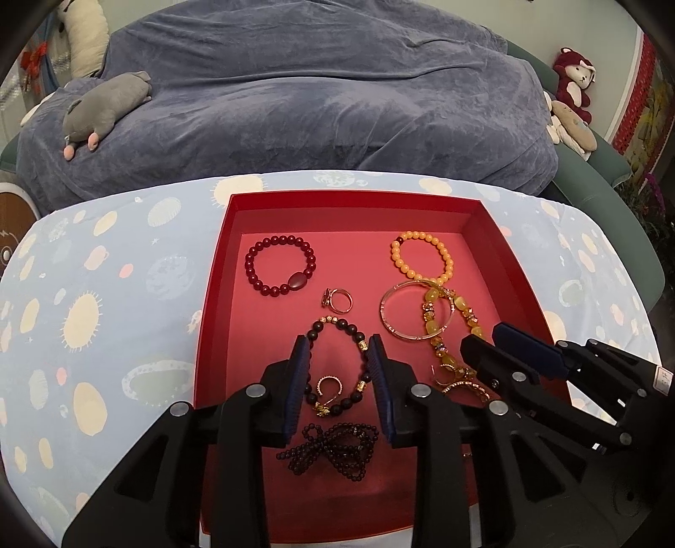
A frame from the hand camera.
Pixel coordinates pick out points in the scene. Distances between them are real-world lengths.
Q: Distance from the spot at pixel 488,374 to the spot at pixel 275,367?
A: 9.7cm
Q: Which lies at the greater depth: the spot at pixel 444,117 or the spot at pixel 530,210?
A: The spot at pixel 444,117
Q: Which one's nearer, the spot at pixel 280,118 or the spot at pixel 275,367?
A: The spot at pixel 275,367
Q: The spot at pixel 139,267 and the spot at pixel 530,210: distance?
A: 53.3cm
